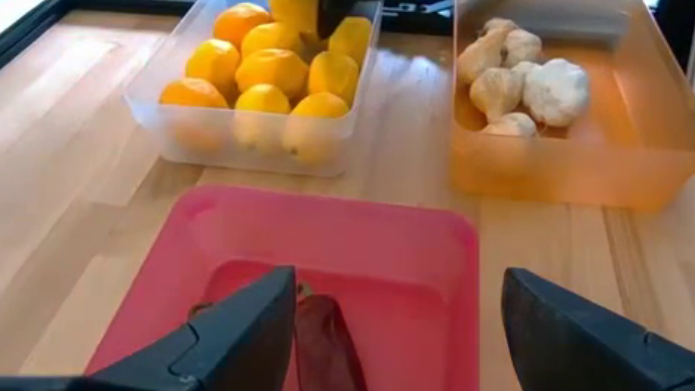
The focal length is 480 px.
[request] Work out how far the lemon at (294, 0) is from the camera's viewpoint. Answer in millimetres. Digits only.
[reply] 438
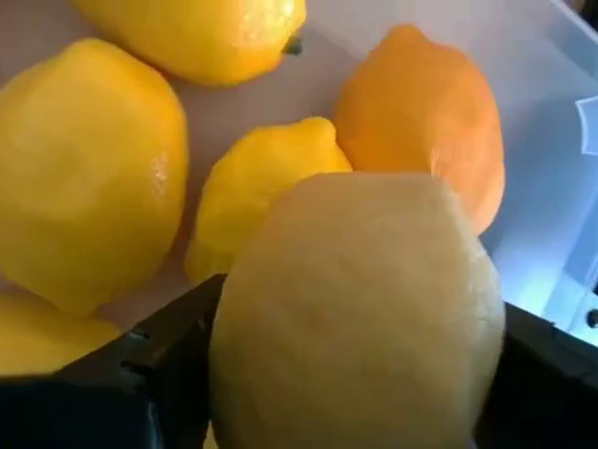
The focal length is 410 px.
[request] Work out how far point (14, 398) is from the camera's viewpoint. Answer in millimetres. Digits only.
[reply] 37
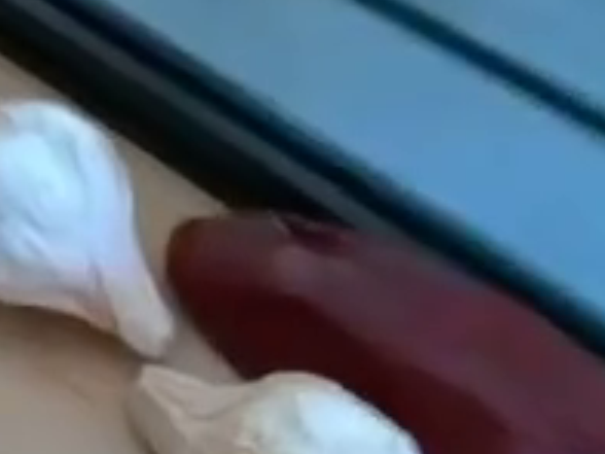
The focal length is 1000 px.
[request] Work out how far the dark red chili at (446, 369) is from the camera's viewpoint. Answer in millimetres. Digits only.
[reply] 206
